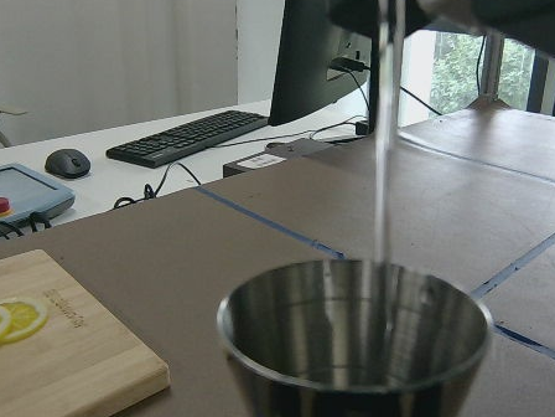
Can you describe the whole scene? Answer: An open metal cup is at the front of a brown surface marked with blue tape lines, and a blurry upright streak, perhaps a thin rod or a stream of liquid, comes down into it. On the left, yellow citrus slices lie on a light wooden board. Behind are a white desk with a black keyboard, a mouse and a monitor, and a window with greenery outside.
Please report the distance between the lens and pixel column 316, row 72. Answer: 40.0in
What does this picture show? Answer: A metal cup stands in the foreground on a brown work surface, with a cutting board to its left and a computer desk behind.
